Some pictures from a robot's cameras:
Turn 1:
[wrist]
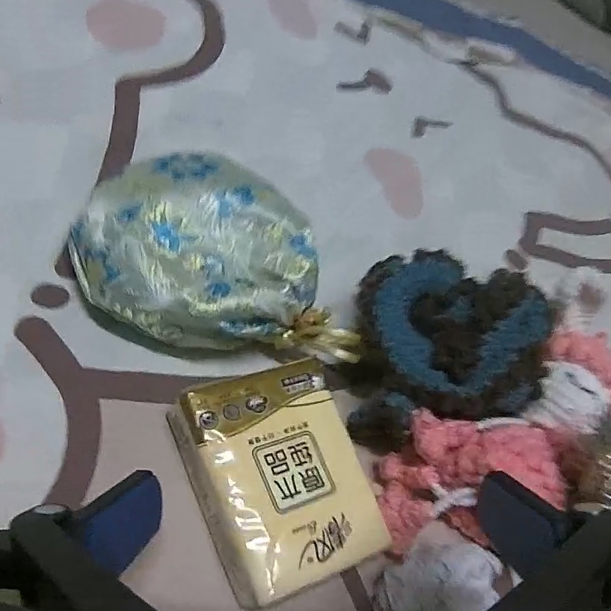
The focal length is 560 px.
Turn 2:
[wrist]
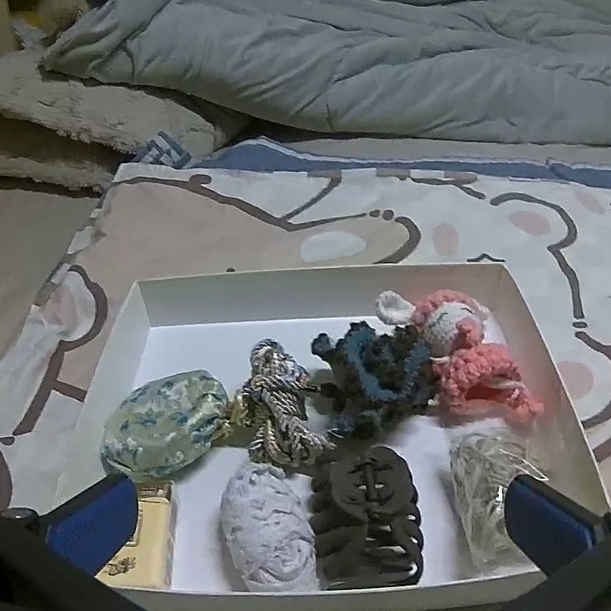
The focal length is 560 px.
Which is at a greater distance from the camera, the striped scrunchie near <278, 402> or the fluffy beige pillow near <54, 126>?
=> The fluffy beige pillow, it's more distant.
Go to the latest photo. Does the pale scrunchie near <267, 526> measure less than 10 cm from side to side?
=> yes
